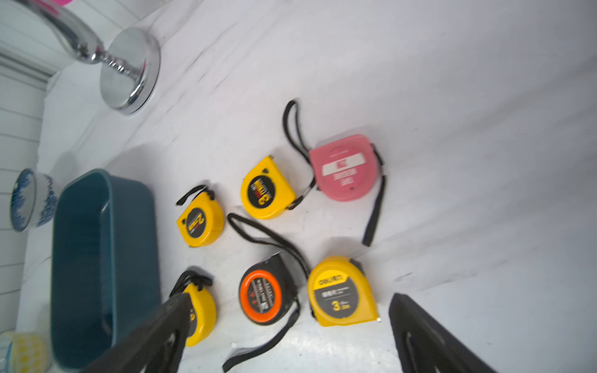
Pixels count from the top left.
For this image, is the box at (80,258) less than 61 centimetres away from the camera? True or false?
True
